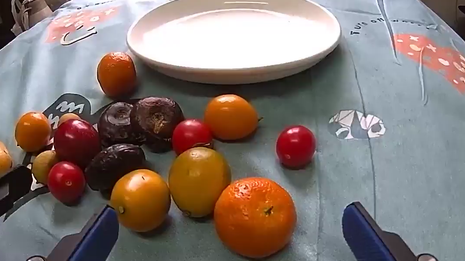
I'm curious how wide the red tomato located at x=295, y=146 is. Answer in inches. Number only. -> 1.1
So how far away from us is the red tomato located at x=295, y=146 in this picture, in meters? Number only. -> 0.175
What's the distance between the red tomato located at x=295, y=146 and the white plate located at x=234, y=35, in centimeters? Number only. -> 20.9
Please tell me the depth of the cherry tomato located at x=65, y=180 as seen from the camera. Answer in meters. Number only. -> 0.160
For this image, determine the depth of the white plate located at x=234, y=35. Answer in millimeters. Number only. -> 330
